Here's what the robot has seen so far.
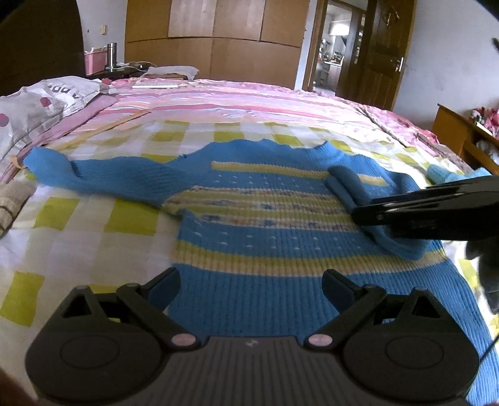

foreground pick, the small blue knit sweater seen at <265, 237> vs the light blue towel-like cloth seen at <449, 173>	the small blue knit sweater
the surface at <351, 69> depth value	2.913 meters
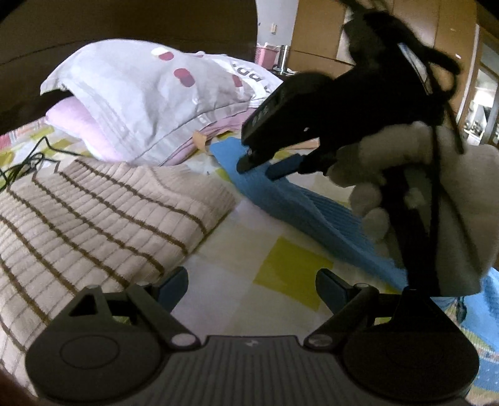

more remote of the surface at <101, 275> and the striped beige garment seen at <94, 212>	the striped beige garment seen at <94, 212>
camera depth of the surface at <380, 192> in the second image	0.121 meters
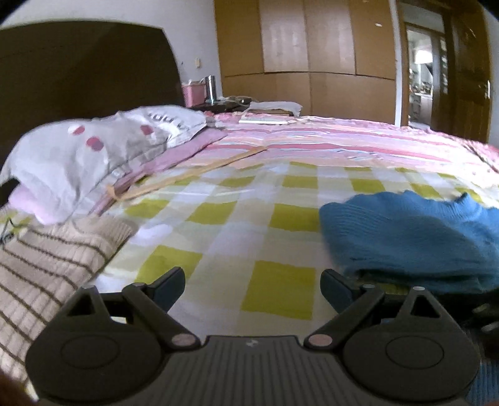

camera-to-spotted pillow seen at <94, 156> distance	0.343 meters
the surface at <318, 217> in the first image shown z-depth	0.253 meters
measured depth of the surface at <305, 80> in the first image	2.431 meters
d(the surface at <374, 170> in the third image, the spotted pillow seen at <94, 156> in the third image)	0.533 meters
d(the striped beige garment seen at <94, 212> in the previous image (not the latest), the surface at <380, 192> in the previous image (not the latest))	0.209 meters
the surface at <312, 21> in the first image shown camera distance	1.806 meters
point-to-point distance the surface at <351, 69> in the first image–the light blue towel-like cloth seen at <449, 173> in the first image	3.600 meters
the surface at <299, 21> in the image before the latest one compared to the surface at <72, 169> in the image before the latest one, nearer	the surface at <72, 169> in the image before the latest one
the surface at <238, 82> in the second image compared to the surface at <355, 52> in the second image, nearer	the surface at <355, 52> in the second image
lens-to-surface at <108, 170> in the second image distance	0.202 meters
